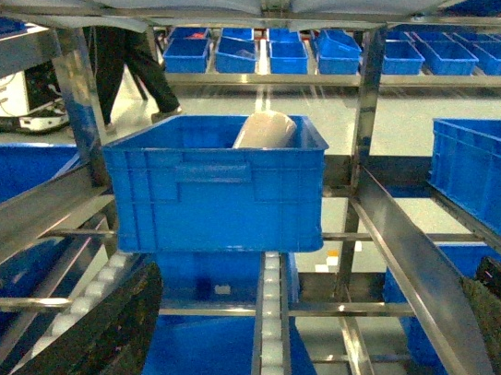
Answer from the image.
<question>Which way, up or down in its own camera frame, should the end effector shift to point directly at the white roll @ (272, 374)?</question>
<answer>down</answer>
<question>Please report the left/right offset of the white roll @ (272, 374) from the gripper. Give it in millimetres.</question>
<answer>left by 20</answer>
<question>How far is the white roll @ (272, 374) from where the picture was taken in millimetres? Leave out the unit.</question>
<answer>370</answer>
